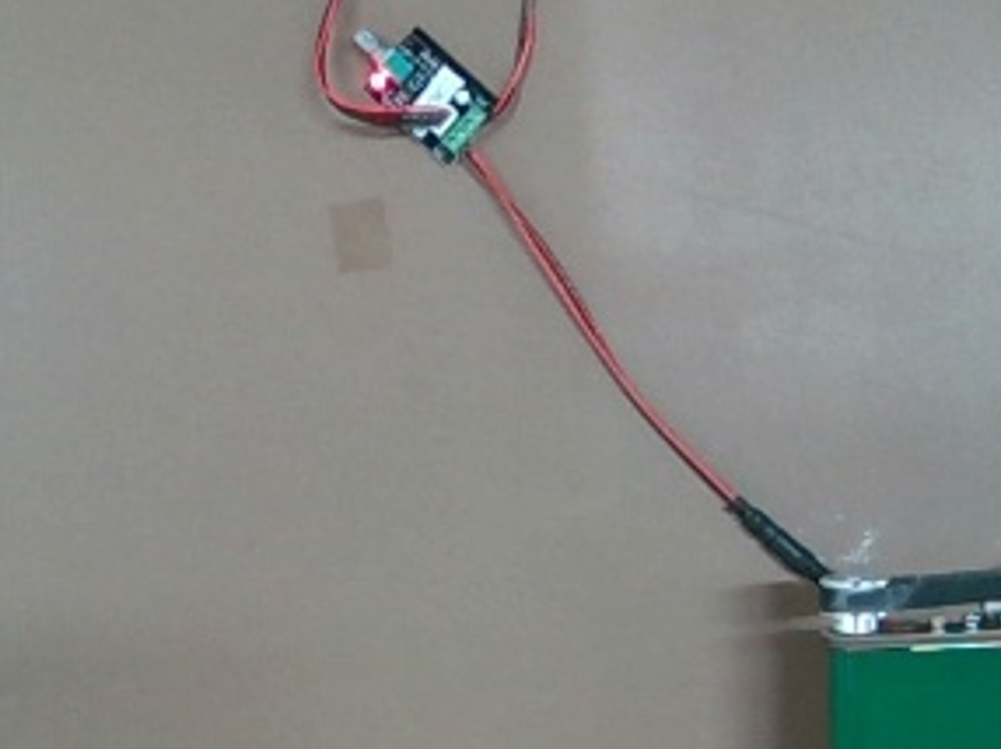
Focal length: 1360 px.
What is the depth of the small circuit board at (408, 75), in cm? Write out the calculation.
Physical size ~ 6.5 cm
Edges: (361, 34), (476, 136)
Apparent size = sqrt((476 - 361)**2 + (136 - 34)**2) = 154 px
Depth = focal length * physical size / apparent size = 1360 * 6.5 / 154 = 57.4 cm
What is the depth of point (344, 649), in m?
0.61
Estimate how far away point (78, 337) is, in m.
0.59
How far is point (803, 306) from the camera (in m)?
0.59
